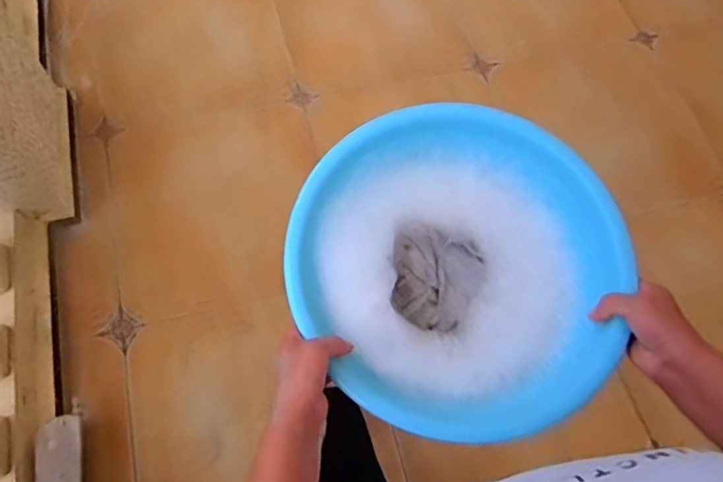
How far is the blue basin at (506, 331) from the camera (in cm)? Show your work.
Opposite edges: (284, 273), (638, 273)
Physical size ≈ 39.3 cm
Apparent size = 638 − 284 = 354 px
Focal length ≈ 530 px
Depth = focal length × physical size / apparent size = 530 × 39.3 / 354 = 58.8 cm
